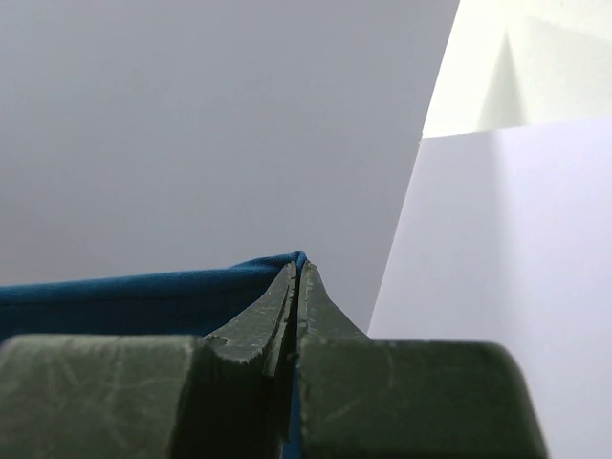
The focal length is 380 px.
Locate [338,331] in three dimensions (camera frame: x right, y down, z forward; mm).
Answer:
(5, 23, 83)

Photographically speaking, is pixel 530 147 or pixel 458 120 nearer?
pixel 530 147

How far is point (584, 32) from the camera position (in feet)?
2.29

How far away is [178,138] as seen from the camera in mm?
808

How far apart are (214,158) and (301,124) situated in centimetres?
20.4

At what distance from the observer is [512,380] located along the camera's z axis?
32 mm

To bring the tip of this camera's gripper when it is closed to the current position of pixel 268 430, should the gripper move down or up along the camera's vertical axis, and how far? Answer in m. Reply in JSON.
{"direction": "down", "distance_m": 0.018}

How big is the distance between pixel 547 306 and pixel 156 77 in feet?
2.75

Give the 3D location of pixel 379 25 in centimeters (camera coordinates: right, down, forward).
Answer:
(14.2, -44.0, 81.1)

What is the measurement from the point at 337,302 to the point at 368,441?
0.88 m

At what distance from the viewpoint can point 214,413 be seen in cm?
4.0

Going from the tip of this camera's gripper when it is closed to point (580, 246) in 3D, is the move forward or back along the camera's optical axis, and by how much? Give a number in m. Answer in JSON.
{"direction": "forward", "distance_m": 0.366}

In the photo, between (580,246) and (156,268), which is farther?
(156,268)

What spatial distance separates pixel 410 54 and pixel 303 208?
16.29 inches

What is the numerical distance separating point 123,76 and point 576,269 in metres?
0.89

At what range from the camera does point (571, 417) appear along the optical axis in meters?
0.48

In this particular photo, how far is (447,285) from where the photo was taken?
71.4 cm

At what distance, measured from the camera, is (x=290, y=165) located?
83.6 cm

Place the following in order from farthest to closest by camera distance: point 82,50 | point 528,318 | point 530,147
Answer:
point 82,50 → point 530,147 → point 528,318

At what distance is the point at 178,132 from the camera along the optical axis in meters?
0.81

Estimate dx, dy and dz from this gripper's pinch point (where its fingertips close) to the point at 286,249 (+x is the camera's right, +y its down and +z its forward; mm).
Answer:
(-57, 31, 714)

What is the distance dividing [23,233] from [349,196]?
713mm

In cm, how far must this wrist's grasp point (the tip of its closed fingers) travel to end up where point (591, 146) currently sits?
57.7

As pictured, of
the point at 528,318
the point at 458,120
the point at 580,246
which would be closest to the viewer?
the point at 580,246

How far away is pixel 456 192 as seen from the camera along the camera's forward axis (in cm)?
75.3

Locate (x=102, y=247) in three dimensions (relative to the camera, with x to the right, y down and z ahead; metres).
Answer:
(-0.464, 0.043, 0.820)

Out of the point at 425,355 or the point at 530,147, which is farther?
the point at 530,147
